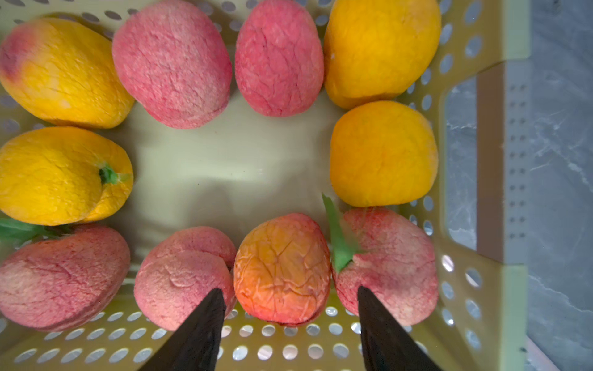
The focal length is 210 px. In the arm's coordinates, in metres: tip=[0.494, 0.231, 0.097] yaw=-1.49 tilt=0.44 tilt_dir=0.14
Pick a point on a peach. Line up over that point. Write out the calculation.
Peach: at (283, 271)
Where the gripper would land: (292, 277)
Offset right in the picture ≈ -0.006 m
Offset up in the picture ≈ 0.003 m
Picture right, in the arm's axes = (cos(yaw), sin(yaw)) = (cos(-1.49), sin(-1.49)) = (0.081, -0.997)
Picture up, in the arm's axes = (-sin(yaw), cos(yaw)) = (0.997, 0.081)
Move = offset right * picture right + offset up * picture up = -0.006 * (0.081, -0.997) + 0.003 * (0.997, 0.081) = (0.003, 0.006) m
Goal = tip + move = (0.494, 0.231) + (0.003, 0.006) = (0.497, 0.237) m
Length of the move = sqrt(0.003^2 + 0.006^2) = 0.007 m
Lined up to begin with (within 0.02 m)? 0.007 < 0.02, so yes
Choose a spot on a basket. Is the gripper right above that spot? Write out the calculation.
Basket: at (239, 172)
Where the gripper would land: (292, 277)
Offset right in the picture ≈ -0.045 m
Offset up in the picture ≈ 0.056 m
Picture right, in the arm's axes = (cos(yaw), sin(yaw)) = (cos(-1.49), sin(-1.49)) = (0.081, -0.997)
Picture up, in the arm's axes = (-sin(yaw), cos(yaw)) = (0.997, 0.081)
Move = offset right * picture right + offset up * picture up = -0.045 * (0.081, -0.997) + 0.056 * (0.997, 0.081) = (0.052, 0.049) m
Goal = tip + move = (0.494, 0.231) + (0.052, 0.049) = (0.546, 0.280) m
Length of the move = sqrt(0.052^2 + 0.049^2) = 0.071 m
Lined up (within 0.02 m)? 0.071 >= 0.02, so no
